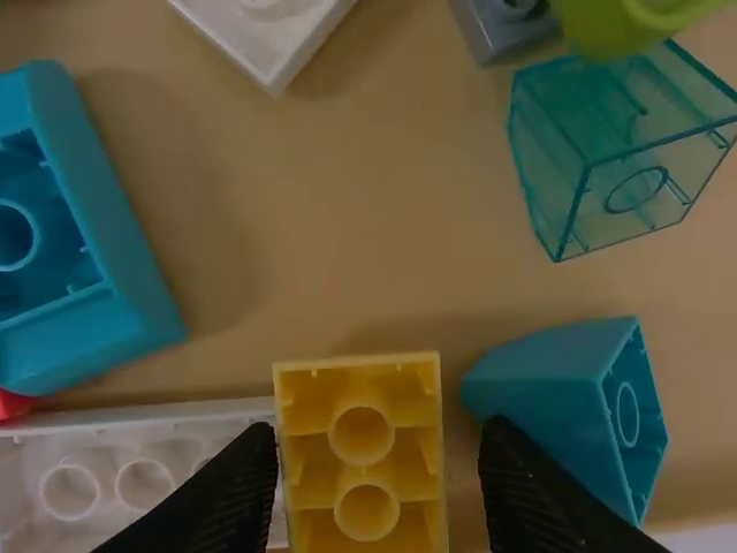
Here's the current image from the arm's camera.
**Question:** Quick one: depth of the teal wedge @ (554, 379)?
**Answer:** Approx. 0.080 metres.

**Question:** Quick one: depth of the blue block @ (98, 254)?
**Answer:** Approx. 0.082 metres.

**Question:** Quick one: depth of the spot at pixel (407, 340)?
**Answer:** Approx. 0.111 metres.

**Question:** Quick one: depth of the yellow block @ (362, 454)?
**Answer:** Approx. 0.079 metres.

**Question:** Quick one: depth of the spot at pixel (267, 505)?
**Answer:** Approx. 0.087 metres.

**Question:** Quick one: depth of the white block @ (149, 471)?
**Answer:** Approx. 0.102 metres.

